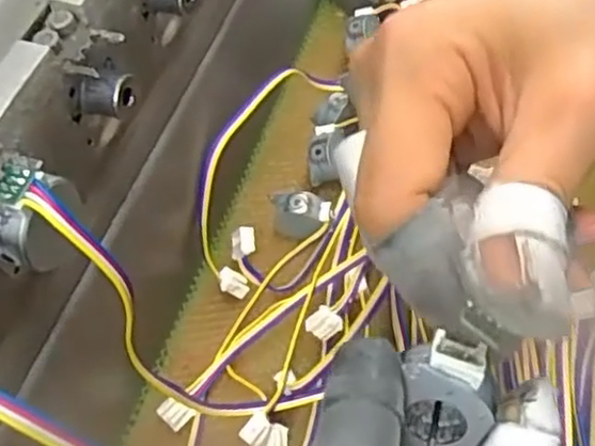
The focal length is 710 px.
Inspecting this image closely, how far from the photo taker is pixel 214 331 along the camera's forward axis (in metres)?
0.323

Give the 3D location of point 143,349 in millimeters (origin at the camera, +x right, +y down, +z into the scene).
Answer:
(-67, 55, 310)

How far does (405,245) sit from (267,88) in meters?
0.185

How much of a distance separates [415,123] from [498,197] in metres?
0.024

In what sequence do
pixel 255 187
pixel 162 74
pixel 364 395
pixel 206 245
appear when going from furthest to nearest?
pixel 255 187 → pixel 206 245 → pixel 162 74 → pixel 364 395

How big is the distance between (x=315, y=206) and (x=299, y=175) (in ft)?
0.132

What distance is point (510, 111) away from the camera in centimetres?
16.5

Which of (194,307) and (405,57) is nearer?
(405,57)

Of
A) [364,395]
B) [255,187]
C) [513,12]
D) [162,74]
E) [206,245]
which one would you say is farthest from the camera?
[255,187]

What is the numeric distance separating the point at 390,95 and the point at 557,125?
3.7cm

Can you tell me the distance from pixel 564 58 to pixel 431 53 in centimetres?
3.0

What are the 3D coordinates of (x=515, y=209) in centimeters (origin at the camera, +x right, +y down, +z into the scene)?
(4.6, -0.3, 15.0)

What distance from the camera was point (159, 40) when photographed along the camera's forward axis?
0.779ft

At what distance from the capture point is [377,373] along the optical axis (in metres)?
0.140

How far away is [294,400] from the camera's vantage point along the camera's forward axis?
0.293 meters

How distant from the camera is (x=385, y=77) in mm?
156

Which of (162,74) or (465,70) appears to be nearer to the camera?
(465,70)

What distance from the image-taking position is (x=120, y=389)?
0.299 m

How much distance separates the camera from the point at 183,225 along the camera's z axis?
330mm

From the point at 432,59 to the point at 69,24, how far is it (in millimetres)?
98

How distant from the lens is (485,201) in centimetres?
15.2

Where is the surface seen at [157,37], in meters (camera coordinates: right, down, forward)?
(-0.046, -0.061, 0.236)

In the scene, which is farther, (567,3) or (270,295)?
(270,295)
